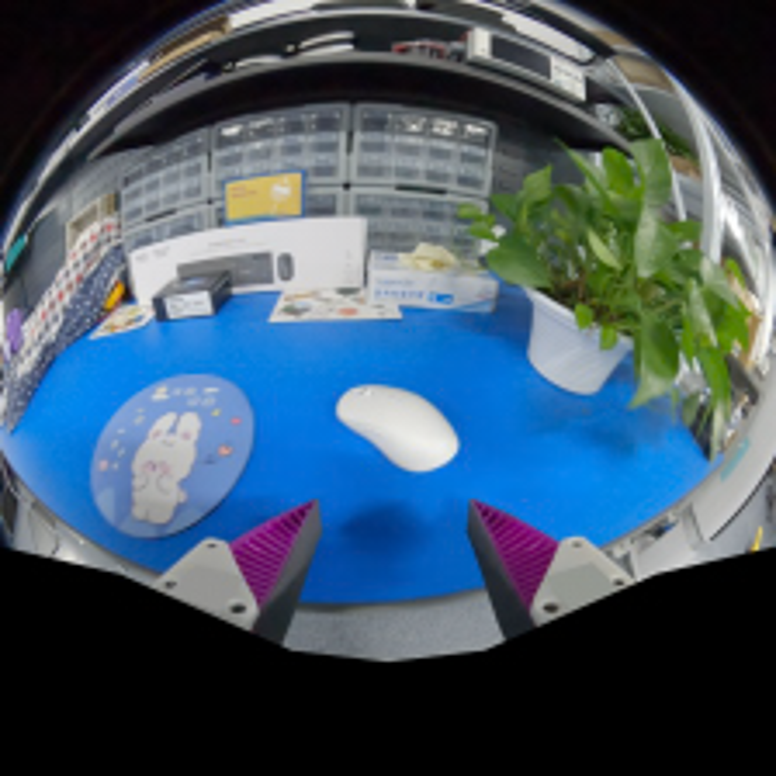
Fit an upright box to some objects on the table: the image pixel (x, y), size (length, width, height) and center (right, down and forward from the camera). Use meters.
1. white computer mouse: [413, 434]; [0.111, 0.057, 0.031]; [0.008, 0.034, 0.269] m

